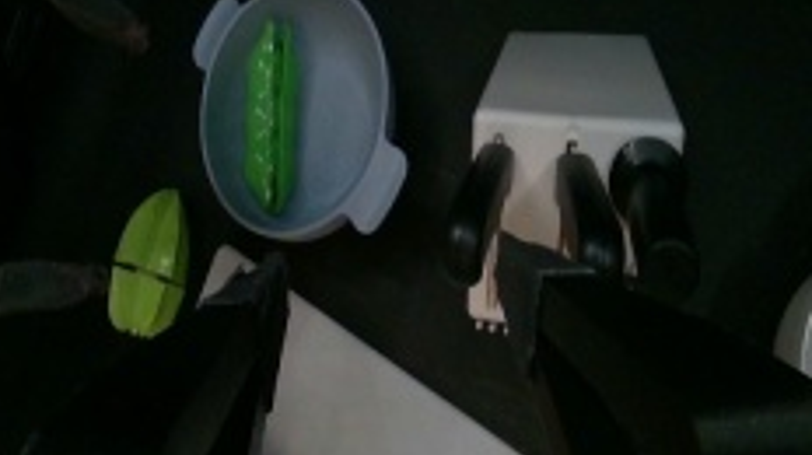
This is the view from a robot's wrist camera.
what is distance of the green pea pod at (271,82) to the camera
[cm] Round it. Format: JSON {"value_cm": 36}
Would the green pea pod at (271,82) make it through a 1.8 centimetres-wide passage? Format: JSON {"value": false}
